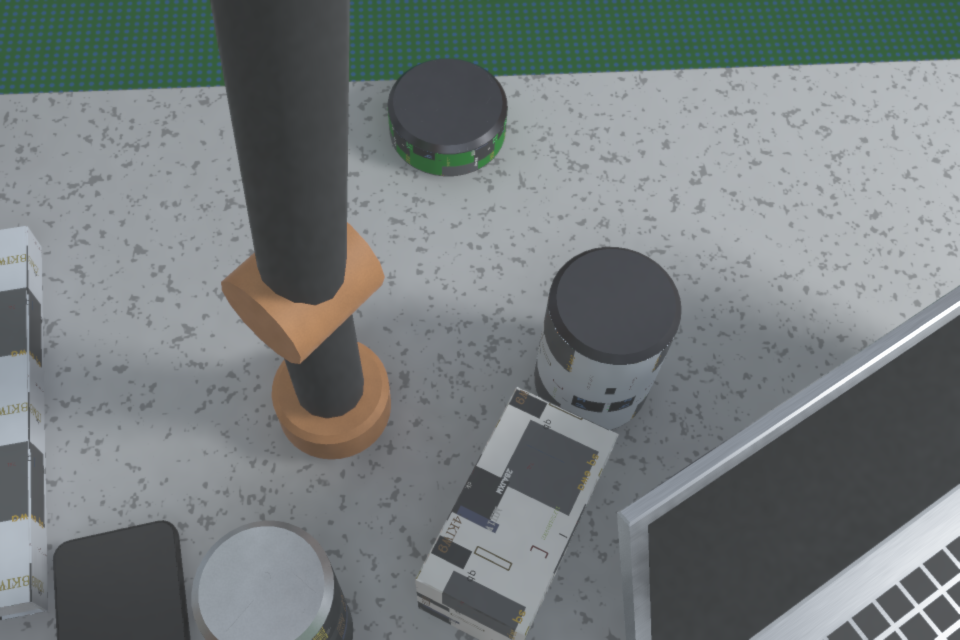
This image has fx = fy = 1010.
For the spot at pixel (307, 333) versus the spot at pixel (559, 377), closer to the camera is the spot at pixel (307, 333).
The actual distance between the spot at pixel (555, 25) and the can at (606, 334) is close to one hundred fifty-five centimetres.
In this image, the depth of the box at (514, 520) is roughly fifty-four centimetres.
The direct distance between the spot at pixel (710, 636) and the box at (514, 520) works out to twelve centimetres.
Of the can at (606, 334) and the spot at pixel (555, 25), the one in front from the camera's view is the can at (606, 334).
